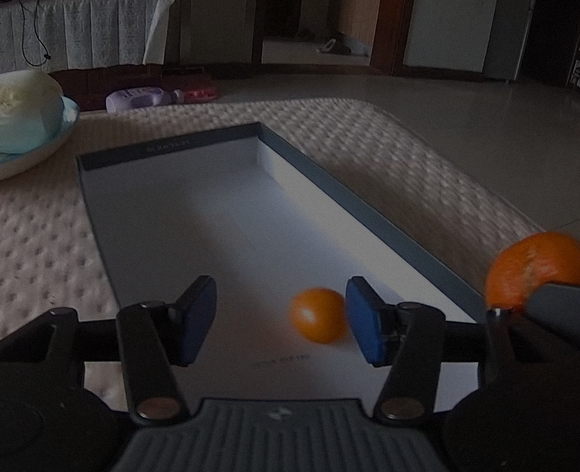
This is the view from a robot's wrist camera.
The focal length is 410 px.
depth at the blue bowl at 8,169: 30.6 centimeters.
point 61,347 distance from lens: 7.7 centimeters.
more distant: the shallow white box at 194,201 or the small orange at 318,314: The shallow white box.
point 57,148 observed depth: 35.3 centimeters.
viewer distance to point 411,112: 205.2 centimeters.
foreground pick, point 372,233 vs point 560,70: Point 372,233.
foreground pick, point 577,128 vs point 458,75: Point 577,128.
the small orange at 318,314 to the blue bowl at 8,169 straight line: 29.8 centimeters.
